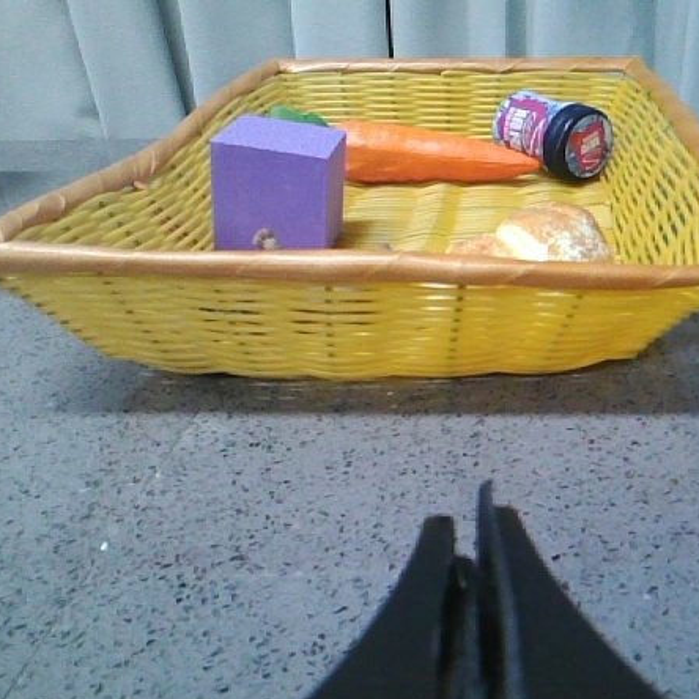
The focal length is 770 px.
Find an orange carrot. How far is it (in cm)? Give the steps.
Position in the image: (433, 153)
Opposite edges: (437, 131), (437, 181)
Apparent span = 181 - 131 = 50 px
Actual span ≈ 3.3 cm
Distance = focal length · actual span / apparent span = 770 · 3.3 / 50 = 50.8 cm
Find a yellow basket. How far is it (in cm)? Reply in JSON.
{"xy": [370, 315], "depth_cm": 27.1}
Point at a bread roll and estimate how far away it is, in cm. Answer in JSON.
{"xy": [548, 235], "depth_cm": 30.4}
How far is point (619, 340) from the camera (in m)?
0.290
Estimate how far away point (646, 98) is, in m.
0.495
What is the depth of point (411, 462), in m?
0.267
